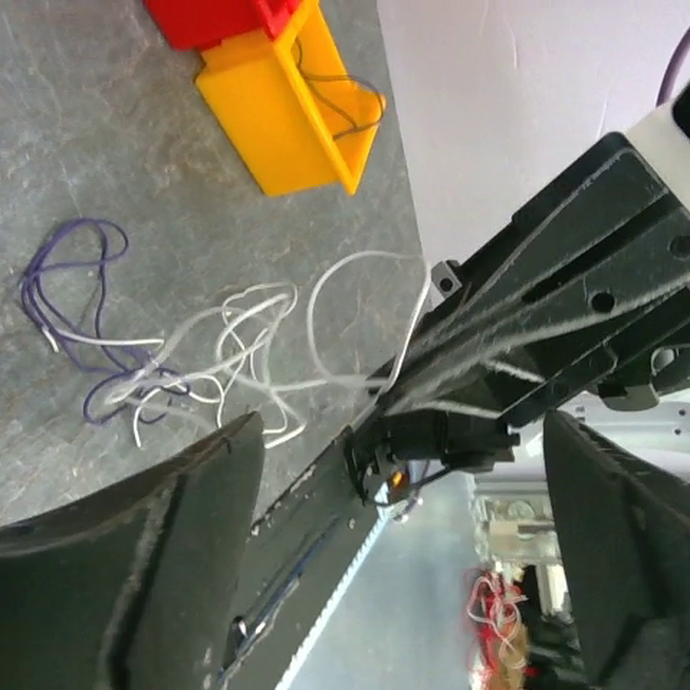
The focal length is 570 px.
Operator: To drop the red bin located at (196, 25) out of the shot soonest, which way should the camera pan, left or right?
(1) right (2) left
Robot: 1
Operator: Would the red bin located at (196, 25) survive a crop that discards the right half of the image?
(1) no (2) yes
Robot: 2
